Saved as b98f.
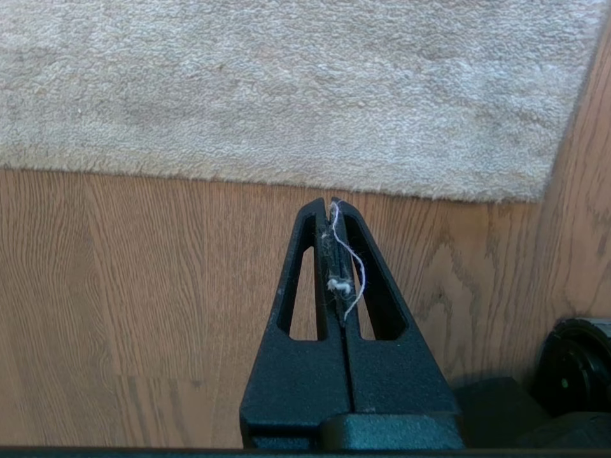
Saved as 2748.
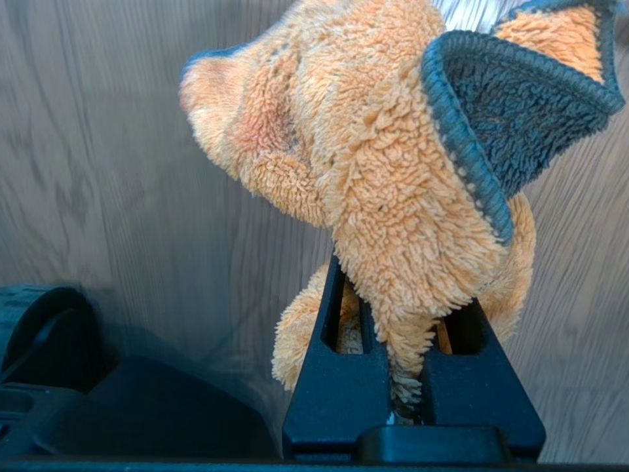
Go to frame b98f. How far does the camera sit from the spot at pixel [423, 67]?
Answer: Estimated at 38.5 cm.
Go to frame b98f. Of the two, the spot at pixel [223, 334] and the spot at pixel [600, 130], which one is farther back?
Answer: The spot at pixel [223, 334], I'd say.
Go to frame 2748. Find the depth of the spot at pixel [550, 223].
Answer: The depth is 41.0 cm.
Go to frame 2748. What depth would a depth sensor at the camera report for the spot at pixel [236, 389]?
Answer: Approximately 53.3 cm.
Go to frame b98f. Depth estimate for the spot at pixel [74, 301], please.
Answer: It's roughly 50.1 cm from the lens.
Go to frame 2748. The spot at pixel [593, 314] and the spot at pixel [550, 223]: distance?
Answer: Around 13.1 cm, point to point.
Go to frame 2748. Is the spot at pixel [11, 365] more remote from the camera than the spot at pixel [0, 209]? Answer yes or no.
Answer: No.
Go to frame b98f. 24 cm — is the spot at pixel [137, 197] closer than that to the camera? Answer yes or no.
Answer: No.
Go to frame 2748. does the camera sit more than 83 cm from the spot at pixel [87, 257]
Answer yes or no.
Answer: No.
